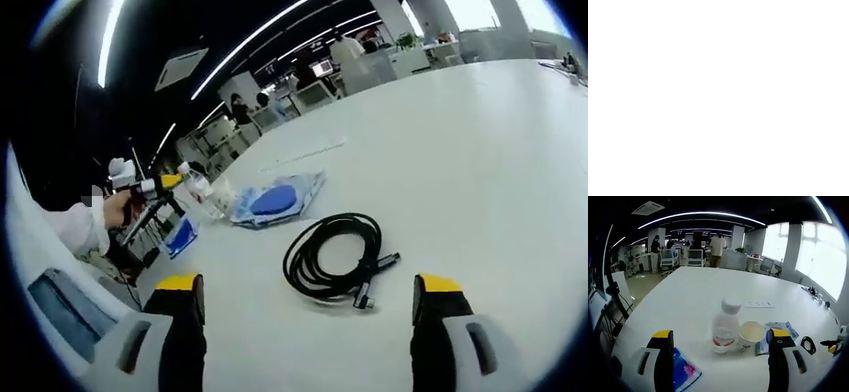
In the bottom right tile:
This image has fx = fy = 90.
**Does the white paper cup at column 751, row 335 appear deeper in the image than the white table at column 690, row 294? Answer yes or no.**
no

**Is it pixel column 780, row 234 or the white power strip at column 758, row 304 that's closer to the camera?**
the white power strip at column 758, row 304

**Does the camera see pixel column 791, row 288 from a shorter distance than pixel column 754, row 239? Answer yes or no.**
yes

**How far is it from the white paper cup at column 751, row 335 over to the white power strip at column 758, row 304?**
0.279 meters

